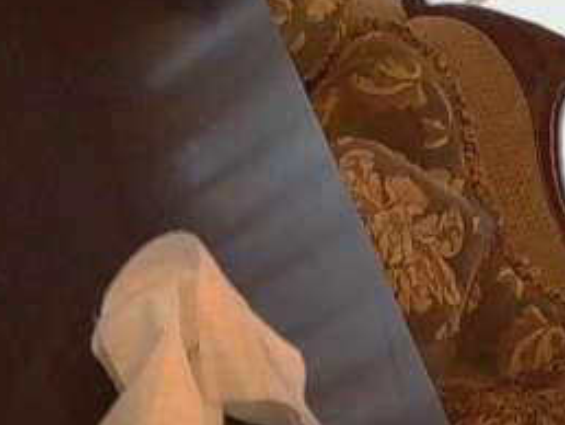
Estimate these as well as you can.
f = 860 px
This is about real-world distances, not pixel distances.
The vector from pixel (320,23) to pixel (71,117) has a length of 1.24 m.
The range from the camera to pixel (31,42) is 0.32 m.
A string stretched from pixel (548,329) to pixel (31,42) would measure 1.23 m.
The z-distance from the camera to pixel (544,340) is 1.39 m.
